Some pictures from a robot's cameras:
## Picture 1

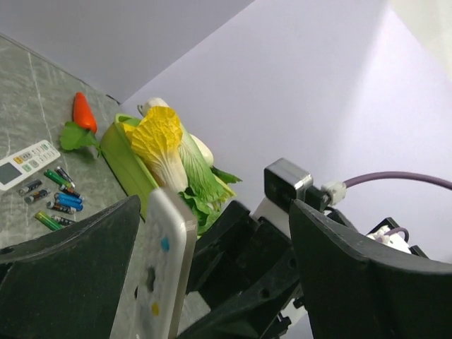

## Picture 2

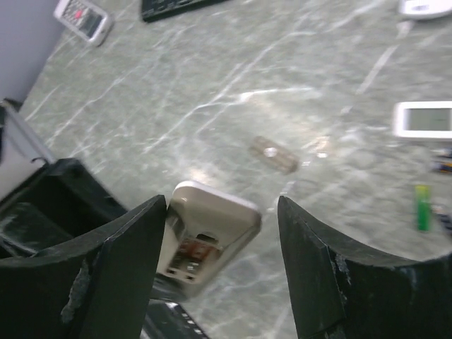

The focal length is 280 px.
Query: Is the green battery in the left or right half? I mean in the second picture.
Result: right
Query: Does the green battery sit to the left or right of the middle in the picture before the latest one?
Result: left
